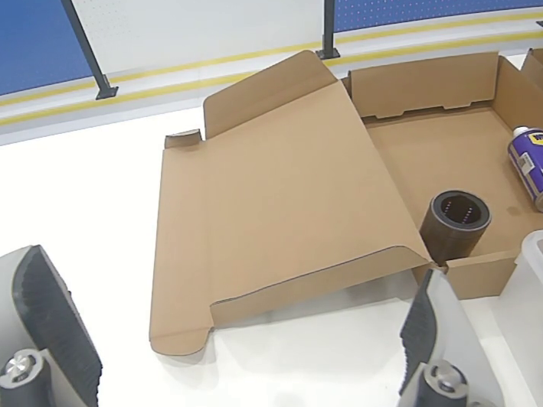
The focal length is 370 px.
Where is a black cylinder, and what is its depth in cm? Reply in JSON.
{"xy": [456, 219], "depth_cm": 33.9}
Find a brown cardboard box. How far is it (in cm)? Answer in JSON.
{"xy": [296, 200], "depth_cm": 39.7}
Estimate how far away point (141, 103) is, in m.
2.226
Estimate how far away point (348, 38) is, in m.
2.305
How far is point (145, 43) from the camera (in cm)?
224.8
